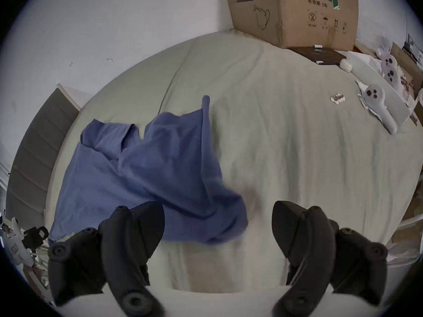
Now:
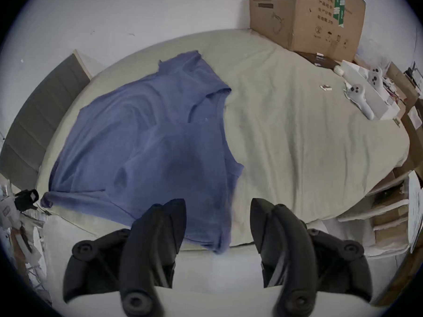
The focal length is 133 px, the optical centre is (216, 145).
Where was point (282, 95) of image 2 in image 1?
[277, 134]
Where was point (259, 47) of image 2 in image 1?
[243, 51]
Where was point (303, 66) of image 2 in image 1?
[303, 69]
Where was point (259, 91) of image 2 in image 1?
[242, 133]
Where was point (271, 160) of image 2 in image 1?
[252, 259]
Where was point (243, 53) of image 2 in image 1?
[222, 64]
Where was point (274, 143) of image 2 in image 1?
[260, 233]
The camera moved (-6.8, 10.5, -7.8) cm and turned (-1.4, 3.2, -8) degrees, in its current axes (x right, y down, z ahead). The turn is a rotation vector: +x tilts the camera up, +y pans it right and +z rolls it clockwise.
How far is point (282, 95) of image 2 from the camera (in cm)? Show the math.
Match in image 1: (277, 134)
Lens distortion: too large to triangulate
Depth by eye ≈ 26.9 cm
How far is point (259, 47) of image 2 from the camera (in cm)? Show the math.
Match in image 1: (243, 51)
Lens distortion: too large to triangulate
Depth by eye ≈ 45.8 cm
